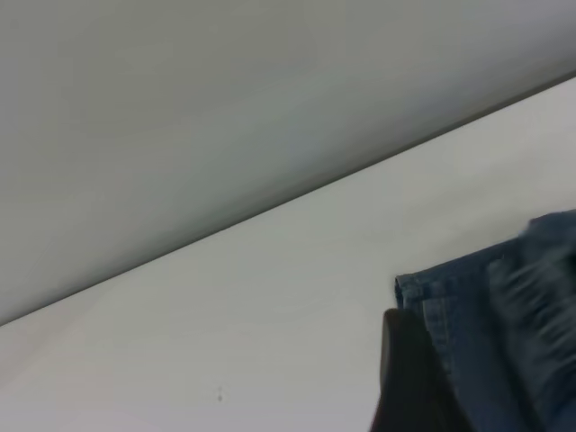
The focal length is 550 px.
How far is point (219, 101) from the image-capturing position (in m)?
0.480

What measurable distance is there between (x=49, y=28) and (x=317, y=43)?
8.01 inches

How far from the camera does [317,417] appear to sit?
1.490 feet

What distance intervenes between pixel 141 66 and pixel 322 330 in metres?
0.268

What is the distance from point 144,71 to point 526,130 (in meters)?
0.360

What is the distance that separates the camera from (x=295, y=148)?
574mm

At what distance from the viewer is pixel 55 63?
1.293 feet

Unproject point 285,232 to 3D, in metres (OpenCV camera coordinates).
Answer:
(-0.009, 0.011, 0.565)

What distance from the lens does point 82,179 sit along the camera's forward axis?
50.6 centimetres

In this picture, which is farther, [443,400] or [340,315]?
[340,315]

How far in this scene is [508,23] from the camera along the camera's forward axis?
0.521 metres

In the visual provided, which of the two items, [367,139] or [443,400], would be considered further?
[367,139]

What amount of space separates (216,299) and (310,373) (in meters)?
0.127

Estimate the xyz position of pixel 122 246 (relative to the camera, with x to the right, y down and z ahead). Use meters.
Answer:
(-0.190, 0.026, 0.613)

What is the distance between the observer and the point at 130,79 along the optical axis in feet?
1.409

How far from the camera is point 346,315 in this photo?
0.494 metres

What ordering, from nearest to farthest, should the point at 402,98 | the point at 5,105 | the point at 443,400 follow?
the point at 443,400
the point at 5,105
the point at 402,98

